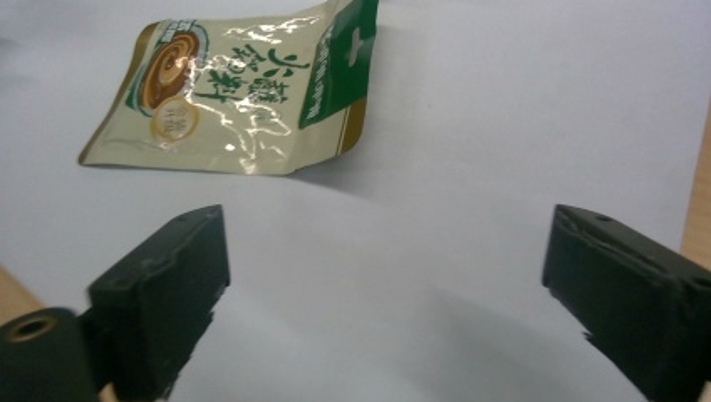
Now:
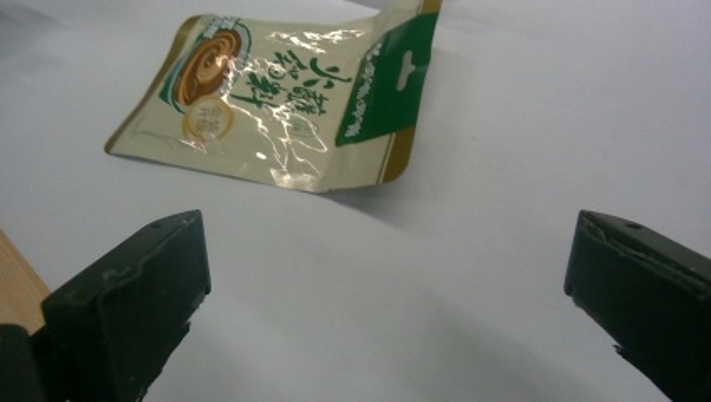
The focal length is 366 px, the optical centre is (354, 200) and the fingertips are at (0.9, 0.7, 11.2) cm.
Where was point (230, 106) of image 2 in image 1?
[194, 104]
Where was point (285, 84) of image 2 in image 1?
[246, 77]
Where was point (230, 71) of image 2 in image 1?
[191, 71]
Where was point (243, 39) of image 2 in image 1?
[201, 39]
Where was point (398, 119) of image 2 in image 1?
[351, 92]
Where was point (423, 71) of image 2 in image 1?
[370, 44]
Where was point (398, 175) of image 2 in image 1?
[354, 143]
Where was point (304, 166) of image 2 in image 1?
[270, 152]
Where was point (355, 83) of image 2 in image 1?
[313, 68]
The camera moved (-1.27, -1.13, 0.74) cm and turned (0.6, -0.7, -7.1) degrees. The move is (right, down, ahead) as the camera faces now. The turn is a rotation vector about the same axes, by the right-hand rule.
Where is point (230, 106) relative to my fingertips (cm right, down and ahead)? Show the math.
Same point in image 1: (194, 104)
Lens distortion: small
Corrected for the turn = (194, 104) rotated by (-0.6, 0.7, 7.1) degrees = (212, 90)
Parallax in x = 212 - 230 = -18 px
Pixels from centre = 212 - 354 = -142 px
Depth = (focal length × move right - pixels from centre × move ahead) / parallax = (366 × (-1.27) - (-142) × 0.74) / (-18) = (-464.82 - (-105.08)) / (-18) = -359.74 / (-18) = 20.0 cm
Right of the camera = (x - centre x) × depth / focal length = (230 - 354) × 20.0 / 366 = -6.8 cm
Down from the camera = (y - centre y) × depth / focal length = (106 - 200) × 20.0 / 366 = -5.1 cm
From the fingertips = (right, down, depth) - fingertips = (-6.8, -5.1, 20.0) - (0.9, 0.7, 11.2) = (-7.7, -5.8, 8.8) cm
Is that point where the fingertips would close? no
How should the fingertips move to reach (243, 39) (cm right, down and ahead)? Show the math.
Same point in image 1: (201, 39)
Lens distortion: small, but the point shifts too little to triangulate reliably
Depth ≈ 22.0 cm
Right of the camera = (x - centre x) × depth / focal length = (243 - 354) × 22.0 / 366 = -6.7 cm
Down from the camera = (y - centre y) × depth / focal length = (39 - 200) × 22.0 / 366 = -9.7 cm
From the fingertips = (right, down, depth) - fingertips = (-6.7, -9.7, 22.0) - (0.9, 0.7, 11.2) = (-7.6, -10.4, 10.8) cm
Is that point where the fingertips would close? no
